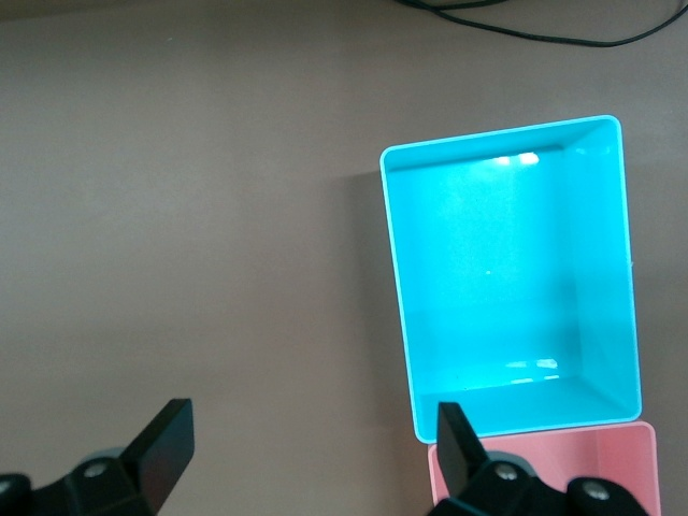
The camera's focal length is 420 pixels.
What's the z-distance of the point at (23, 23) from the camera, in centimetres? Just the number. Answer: 52.8
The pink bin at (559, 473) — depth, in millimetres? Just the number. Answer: 541
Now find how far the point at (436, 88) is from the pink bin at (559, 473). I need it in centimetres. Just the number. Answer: 52.0
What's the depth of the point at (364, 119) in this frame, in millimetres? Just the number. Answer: 519
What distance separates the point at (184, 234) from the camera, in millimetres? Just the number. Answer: 544
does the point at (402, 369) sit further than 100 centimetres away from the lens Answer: No
